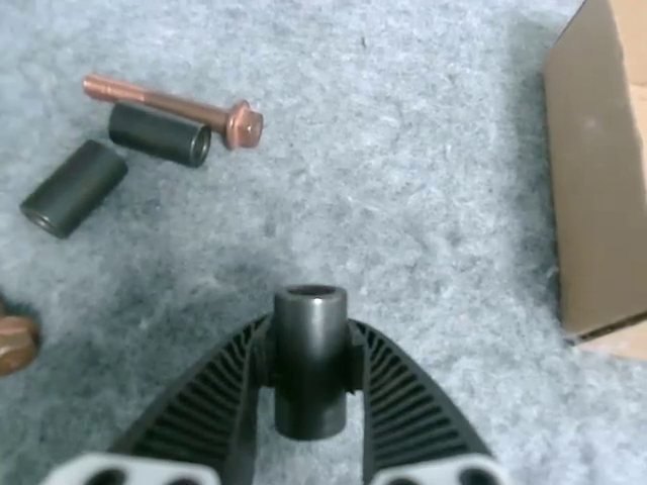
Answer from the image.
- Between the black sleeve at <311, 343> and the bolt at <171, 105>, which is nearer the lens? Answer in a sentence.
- Looking at the bolt at <171, 105> and the black sleeve at <311, 343>, the camera sits closer to the black sleeve.
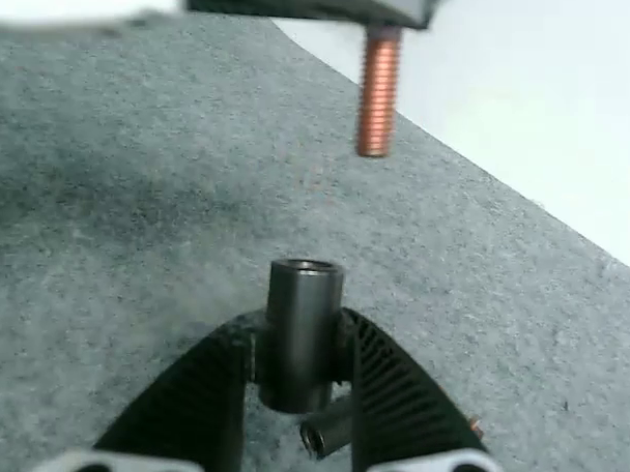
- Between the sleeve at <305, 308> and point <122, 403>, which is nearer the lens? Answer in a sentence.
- Looking at point <122, 403> and the sleeve at <305, 308>, the camera sits closer to the sleeve at <305, 308>.
